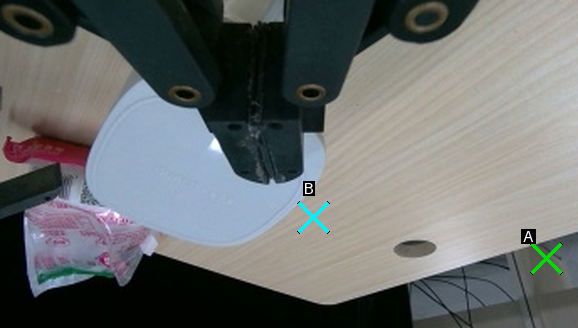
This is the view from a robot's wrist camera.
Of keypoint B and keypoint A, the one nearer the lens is keypoint B.
